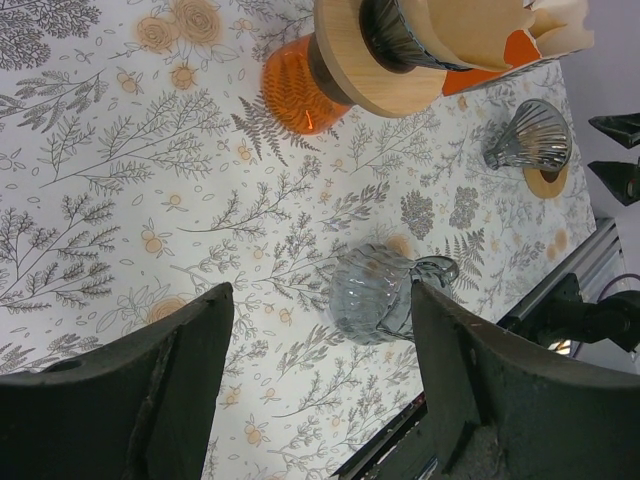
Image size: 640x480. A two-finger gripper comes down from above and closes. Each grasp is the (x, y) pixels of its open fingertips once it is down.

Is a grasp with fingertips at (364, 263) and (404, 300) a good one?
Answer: Yes

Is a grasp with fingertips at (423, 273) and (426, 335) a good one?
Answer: No

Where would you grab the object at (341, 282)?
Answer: [[399, 252], [415, 293]]

